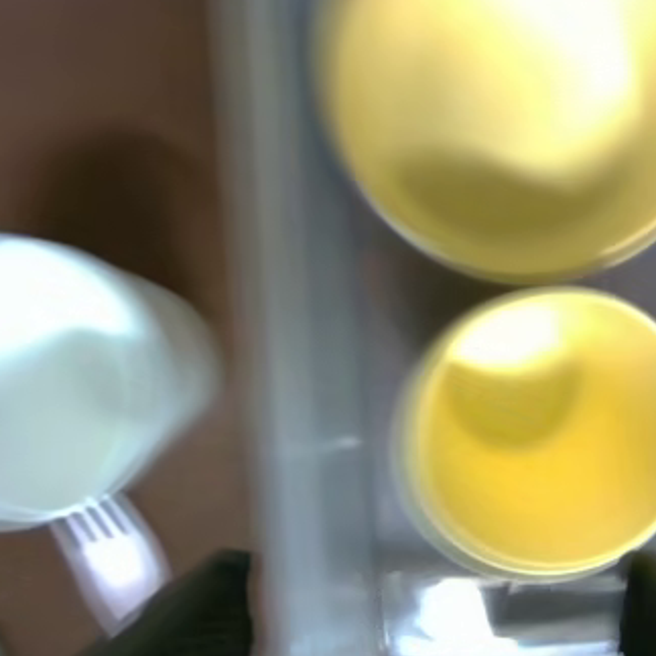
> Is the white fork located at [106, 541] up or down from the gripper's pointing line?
Down.
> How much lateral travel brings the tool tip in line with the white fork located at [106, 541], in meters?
Left by 0.128 m.
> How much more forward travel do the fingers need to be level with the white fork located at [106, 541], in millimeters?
134 mm.
